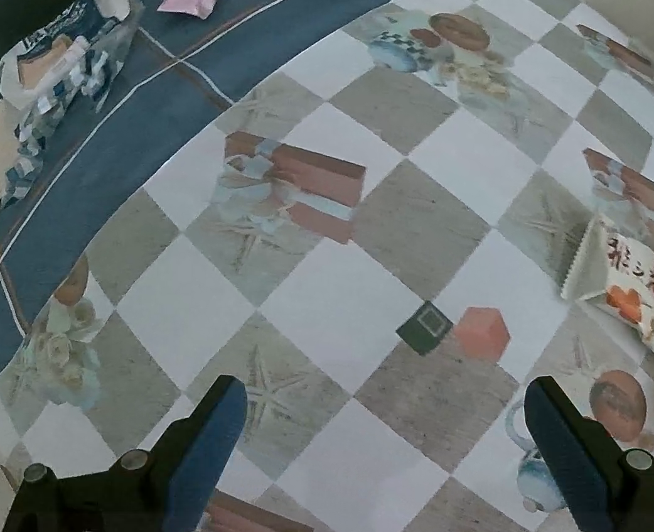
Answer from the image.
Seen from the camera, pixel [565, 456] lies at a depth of 7.3 cm.
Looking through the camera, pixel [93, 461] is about 17.8 cm away.
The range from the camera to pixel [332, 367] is 19.0 cm.
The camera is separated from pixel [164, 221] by 21.9 cm.
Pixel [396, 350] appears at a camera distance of 19.1 cm.
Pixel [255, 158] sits 22.8 cm from the camera.
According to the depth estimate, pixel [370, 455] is 17.6 cm from the camera.
